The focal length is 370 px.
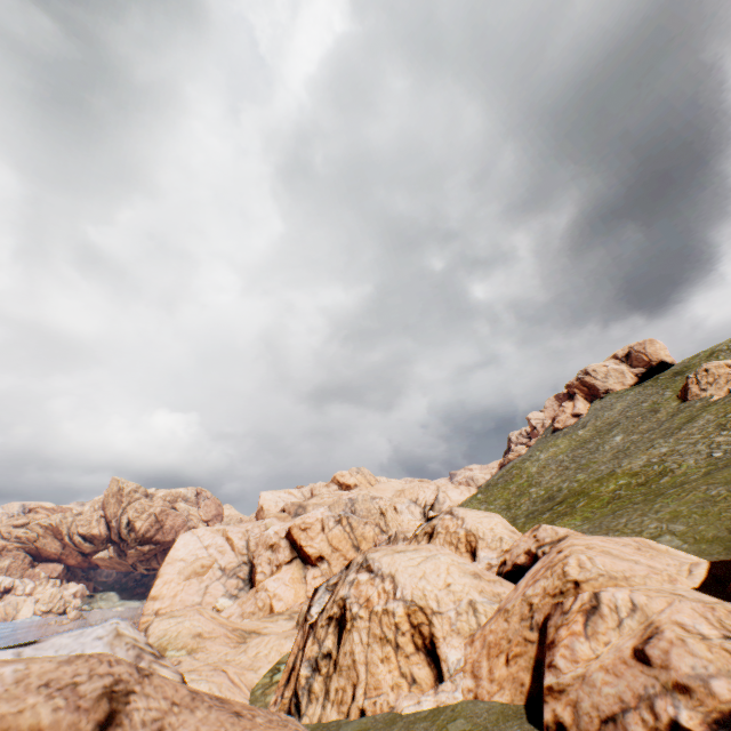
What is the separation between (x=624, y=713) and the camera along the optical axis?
7.59 m

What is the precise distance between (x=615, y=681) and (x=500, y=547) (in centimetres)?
2104

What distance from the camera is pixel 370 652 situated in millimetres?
15562

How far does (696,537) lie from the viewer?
1931 cm

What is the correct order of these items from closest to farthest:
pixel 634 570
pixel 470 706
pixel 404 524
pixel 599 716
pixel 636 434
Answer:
pixel 599 716 → pixel 470 706 → pixel 634 570 → pixel 636 434 → pixel 404 524

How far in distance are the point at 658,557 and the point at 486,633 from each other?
847 cm

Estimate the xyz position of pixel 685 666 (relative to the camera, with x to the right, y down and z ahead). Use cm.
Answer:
(614, 577, 701)

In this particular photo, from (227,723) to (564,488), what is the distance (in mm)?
62122

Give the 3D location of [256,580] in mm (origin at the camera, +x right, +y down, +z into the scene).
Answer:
(-19510, 38510, 65375)

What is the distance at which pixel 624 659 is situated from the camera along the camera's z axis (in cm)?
802

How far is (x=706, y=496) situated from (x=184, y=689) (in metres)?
31.0

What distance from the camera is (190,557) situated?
72.6 metres

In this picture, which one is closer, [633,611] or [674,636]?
[674,636]

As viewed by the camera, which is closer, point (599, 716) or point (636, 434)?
point (599, 716)

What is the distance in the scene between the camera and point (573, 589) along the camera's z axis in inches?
451

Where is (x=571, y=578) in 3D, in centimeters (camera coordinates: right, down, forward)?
(670, 692, 1188)

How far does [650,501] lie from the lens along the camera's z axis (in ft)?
95.3

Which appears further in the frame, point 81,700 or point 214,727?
point 214,727

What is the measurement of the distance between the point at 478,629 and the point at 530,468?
231 feet

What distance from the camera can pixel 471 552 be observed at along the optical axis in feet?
94.4

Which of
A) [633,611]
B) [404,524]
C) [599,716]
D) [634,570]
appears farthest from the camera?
[404,524]

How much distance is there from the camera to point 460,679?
1283 cm

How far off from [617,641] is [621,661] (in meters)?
1.02
